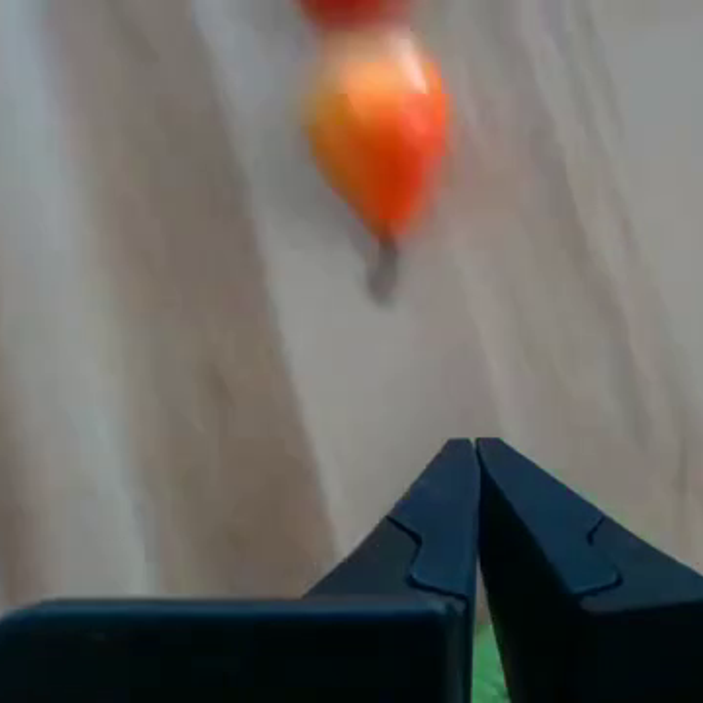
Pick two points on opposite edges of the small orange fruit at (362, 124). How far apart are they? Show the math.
Physical size ~ 3.0 cm
Opposite edges: (308, 104), (441, 155)
Apparent size = sqrt((441 - 308)**2 + (155 - 104)**2) = 142 px
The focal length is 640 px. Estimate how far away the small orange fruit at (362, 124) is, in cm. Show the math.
Distance = focal length * physical size / apparent size = 640 * 3.0 / 142 = 13.5 cm
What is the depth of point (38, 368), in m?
0.157
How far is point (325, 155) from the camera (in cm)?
13.3
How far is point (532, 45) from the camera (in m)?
0.149
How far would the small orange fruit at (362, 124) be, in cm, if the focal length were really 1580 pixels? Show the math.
Distance = focal length * physical size / apparent size = 1580 * 3.0 / 142 = 33.4 cm
